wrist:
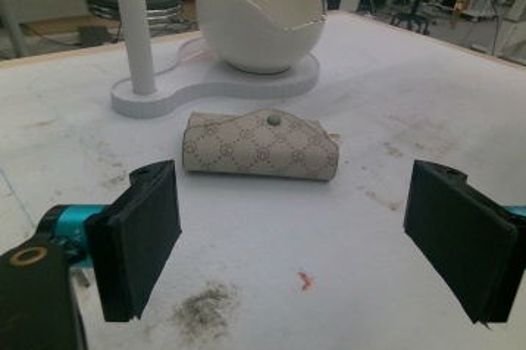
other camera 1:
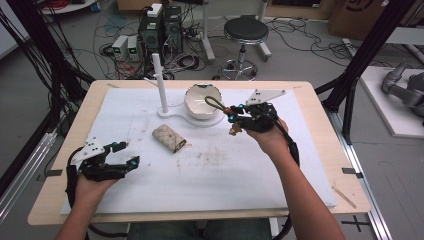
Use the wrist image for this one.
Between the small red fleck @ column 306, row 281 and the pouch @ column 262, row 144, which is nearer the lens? Comparing how far the pouch @ column 262, row 144 and the small red fleck @ column 306, row 281 are from the camera, the nearer is the small red fleck.
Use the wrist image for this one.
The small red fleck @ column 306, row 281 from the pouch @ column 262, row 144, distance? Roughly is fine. Measured point to point, the small red fleck @ column 306, row 281 and the pouch @ column 262, row 144 are 4 inches apart.
